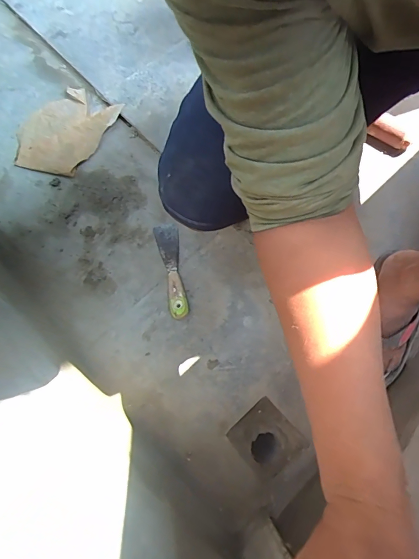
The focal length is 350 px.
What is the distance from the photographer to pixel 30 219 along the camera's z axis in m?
0.638

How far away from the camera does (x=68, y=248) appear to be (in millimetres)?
637

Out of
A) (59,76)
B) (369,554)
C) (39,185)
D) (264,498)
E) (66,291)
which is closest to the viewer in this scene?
(369,554)

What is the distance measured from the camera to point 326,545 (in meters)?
0.198

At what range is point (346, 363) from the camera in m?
0.242

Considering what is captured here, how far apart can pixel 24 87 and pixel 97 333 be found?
56.8 cm

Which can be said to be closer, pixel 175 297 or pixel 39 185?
pixel 175 297

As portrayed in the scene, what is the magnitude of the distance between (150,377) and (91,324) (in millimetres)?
137

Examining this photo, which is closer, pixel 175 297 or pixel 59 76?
pixel 175 297

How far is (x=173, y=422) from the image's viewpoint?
56.6 cm

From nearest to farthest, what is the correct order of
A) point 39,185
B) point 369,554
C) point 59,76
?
point 369,554 → point 39,185 → point 59,76

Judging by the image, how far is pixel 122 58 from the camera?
75.6 cm

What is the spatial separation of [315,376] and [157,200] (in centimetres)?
51.2

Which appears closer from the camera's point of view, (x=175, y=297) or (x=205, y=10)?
(x=205, y=10)

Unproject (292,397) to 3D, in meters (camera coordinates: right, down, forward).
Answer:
(0.140, 0.200, 0.583)

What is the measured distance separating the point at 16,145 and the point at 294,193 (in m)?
0.660

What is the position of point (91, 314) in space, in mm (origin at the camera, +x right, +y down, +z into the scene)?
(-206, 61, 601)

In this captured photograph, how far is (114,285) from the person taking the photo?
623 mm

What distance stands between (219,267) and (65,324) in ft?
0.948

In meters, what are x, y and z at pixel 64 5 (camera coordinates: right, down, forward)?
(-0.339, -0.640, 0.805)

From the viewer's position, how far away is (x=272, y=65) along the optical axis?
200 mm

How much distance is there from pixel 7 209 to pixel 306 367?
0.620 meters

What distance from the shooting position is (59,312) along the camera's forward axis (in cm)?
59.0
